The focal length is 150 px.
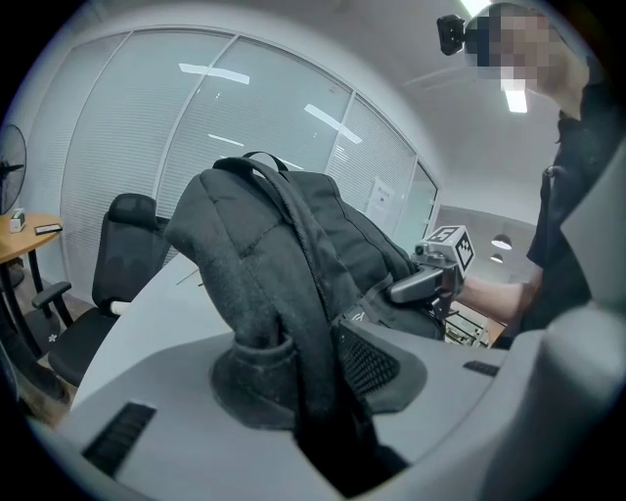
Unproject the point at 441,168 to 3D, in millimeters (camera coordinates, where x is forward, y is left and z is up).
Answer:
(1764, -2050, 1310)

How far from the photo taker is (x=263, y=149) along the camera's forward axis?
843 mm

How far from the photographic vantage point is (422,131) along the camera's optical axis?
1389 mm

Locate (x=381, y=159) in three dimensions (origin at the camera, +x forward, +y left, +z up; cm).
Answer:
(126.7, -67.2, 89.9)

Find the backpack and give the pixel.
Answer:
[284, 254]

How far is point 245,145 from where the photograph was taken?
78.7 cm

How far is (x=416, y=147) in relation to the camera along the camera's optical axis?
55.32 inches

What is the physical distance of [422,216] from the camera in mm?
1908

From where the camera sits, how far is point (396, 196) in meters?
1.478

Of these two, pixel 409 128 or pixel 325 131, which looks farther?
pixel 409 128

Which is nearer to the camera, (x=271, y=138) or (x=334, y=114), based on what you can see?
(x=271, y=138)

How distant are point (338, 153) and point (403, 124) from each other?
106.6 cm

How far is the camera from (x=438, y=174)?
1758 mm

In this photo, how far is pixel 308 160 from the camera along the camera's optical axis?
39.03 inches

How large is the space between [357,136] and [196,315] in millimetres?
1596

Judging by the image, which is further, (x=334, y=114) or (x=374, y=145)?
(x=374, y=145)

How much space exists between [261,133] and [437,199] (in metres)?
2.641

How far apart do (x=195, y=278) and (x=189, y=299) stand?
14.9 cm
